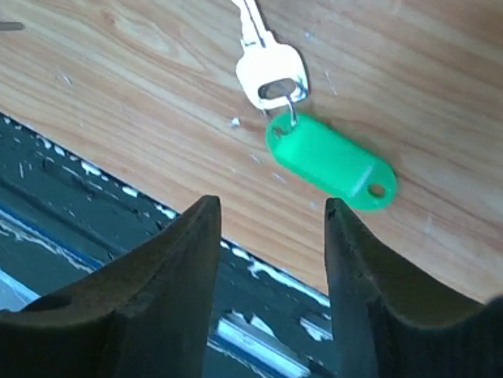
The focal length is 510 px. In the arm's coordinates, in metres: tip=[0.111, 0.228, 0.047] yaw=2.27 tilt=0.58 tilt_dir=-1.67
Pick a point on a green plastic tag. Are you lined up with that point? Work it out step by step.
Green plastic tag: at (310, 147)
Spot straight below the gripper: (312, 163)
Gap right in the picture: about 0.000 m
Gap up in the picture: about 0.006 m
Picture right, in the arm's axes = (cos(yaw), sin(yaw)) = (cos(2.27), sin(2.27)) = (-0.644, 0.765)
Picture up, in the arm's axes = (-sin(yaw), cos(yaw)) = (-0.765, -0.644)
Move = gap right * picture right + gap up * picture up = 0.000 * (-0.644, 0.765) + 0.006 * (-0.765, -0.644) = (-0.005, -0.004) m
New position = tip + move = (0.111, 0.228) + (-0.005, -0.004) = (0.106, 0.224) m
Distance to move = sqrt((-0.005)^2 + (-0.004)^2) = 0.006 m
Lined up (within 0.02 m)? 0.006 < 0.02, so yes
